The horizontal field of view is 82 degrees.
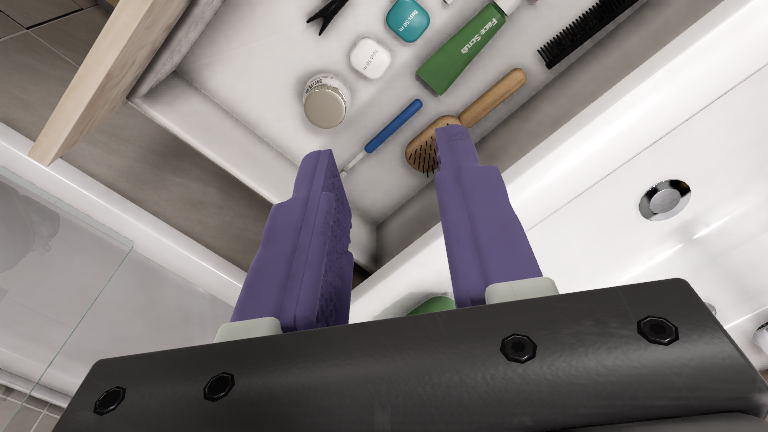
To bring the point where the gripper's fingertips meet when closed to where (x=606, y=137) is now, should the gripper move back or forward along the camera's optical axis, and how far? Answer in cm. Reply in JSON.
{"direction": "forward", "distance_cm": 22.1}

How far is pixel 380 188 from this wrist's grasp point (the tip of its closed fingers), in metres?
0.554

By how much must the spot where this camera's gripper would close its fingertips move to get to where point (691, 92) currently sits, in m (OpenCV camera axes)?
(0.243, -0.084, 0.200)

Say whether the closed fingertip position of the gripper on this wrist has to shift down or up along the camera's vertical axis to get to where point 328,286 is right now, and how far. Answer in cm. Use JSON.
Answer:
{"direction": "down", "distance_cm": 3.2}

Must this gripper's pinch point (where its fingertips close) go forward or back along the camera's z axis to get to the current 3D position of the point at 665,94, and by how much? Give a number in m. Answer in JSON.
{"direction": "forward", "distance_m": 0.201}

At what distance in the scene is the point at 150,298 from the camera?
125.5cm

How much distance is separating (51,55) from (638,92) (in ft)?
3.369

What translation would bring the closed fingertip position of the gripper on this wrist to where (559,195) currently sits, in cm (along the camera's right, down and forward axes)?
(15.9, -0.4, 25.3)

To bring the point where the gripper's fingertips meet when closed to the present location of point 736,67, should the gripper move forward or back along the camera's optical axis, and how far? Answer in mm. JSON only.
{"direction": "forward", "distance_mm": 189}

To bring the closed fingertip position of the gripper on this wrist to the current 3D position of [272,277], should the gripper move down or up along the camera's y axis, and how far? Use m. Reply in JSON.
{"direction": "down", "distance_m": 0.028}

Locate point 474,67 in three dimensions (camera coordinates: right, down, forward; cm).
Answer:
(12.3, -20.1, 60.0)

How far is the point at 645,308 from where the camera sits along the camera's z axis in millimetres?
60

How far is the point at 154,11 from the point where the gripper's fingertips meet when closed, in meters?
0.316

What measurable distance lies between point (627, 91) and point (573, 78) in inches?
9.36

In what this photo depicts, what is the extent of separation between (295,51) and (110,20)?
0.269m

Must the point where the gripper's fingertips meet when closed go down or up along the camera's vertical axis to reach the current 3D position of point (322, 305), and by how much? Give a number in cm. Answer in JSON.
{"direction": "down", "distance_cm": 3.6}

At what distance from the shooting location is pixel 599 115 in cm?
36.4

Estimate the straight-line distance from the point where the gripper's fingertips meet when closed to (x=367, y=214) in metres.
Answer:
0.583

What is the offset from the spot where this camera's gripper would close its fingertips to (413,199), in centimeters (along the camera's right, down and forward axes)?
(4.5, -1.2, 55.4)

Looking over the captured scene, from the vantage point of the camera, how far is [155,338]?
120.3cm
